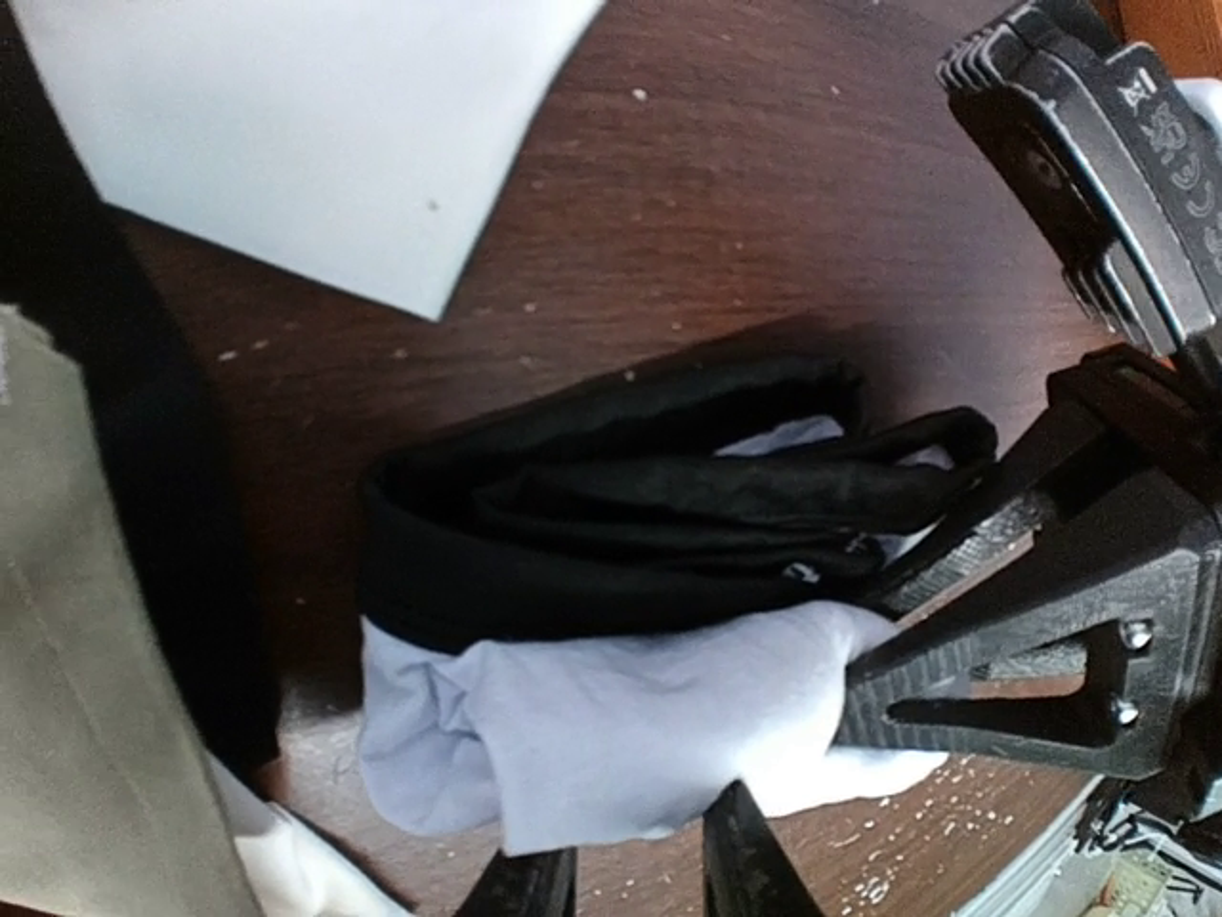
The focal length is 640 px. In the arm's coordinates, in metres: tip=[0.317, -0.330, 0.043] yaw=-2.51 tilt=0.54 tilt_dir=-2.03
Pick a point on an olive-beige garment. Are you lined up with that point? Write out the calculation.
Olive-beige garment: pixel (96, 669)
Where the gripper would land: (634, 806)
Gap right in the image ≈ -0.071 m
Gap up in the image ≈ 0.037 m
Image right, in the arm's axes = (cos(yaw), sin(yaw)) = (cos(-2.51), sin(-2.51)) = (-0.807, -0.590)
Image up, in the arm's axes = (-sin(yaw), cos(yaw)) = (0.590, -0.807)
Move = gap right × image right + gap up × image up = -0.071 × (-0.807, -0.590) + 0.037 × (0.590, -0.807) = (0.079, 0.012) m
Target = tip + move = (0.317, -0.330) + (0.079, 0.012) = (0.396, -0.318) m
Distance to move = √(0.079² + 0.012²) = 0.080 m
Lined up (within 0.02 m)? 0.080 ≥ 0.02, so no
